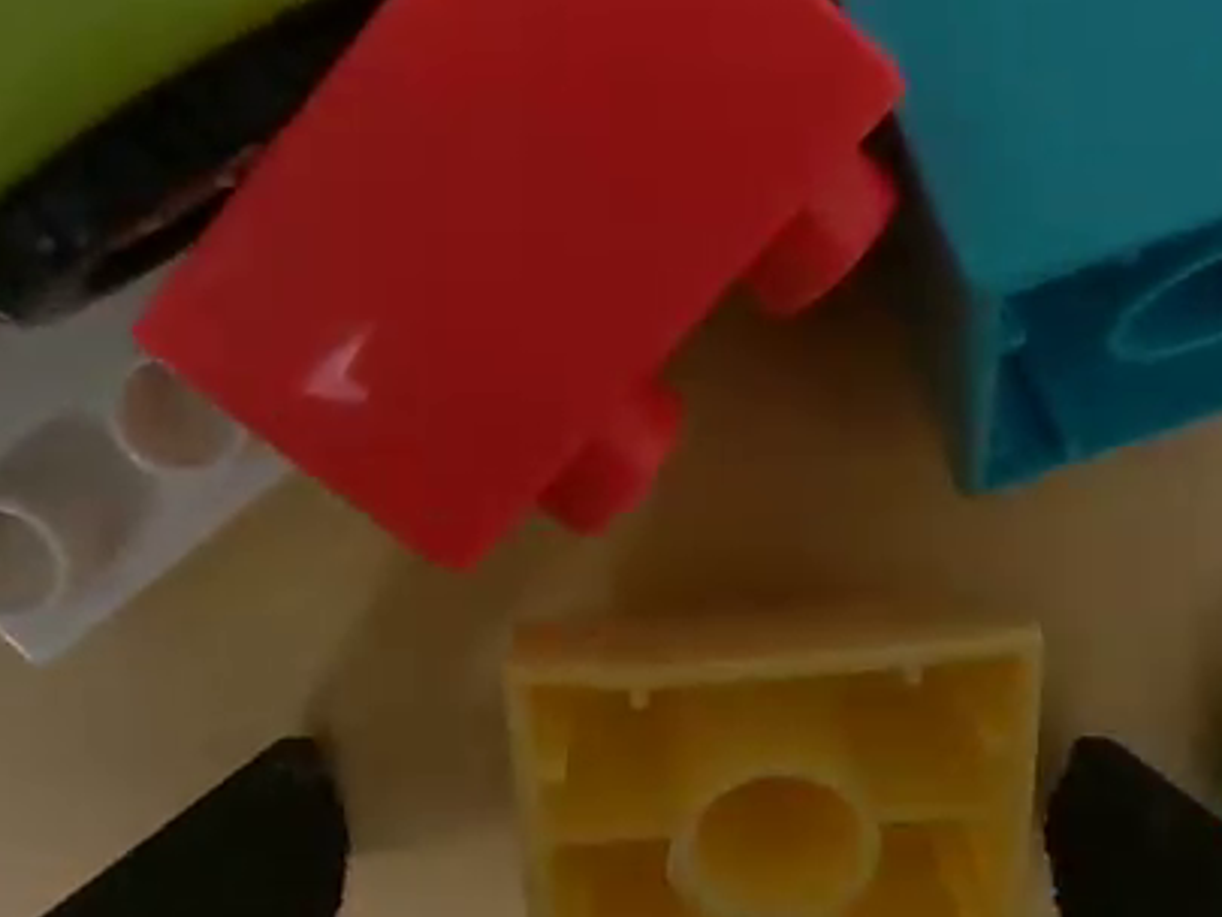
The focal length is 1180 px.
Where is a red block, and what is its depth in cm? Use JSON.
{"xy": [541, 173], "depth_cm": 5.2}
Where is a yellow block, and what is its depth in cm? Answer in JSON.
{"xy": [779, 849], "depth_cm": 7.9}
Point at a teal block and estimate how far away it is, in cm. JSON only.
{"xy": [1187, 7], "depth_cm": 5.8}
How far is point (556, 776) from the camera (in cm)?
7.4
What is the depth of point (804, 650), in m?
0.071
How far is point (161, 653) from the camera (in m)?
0.093
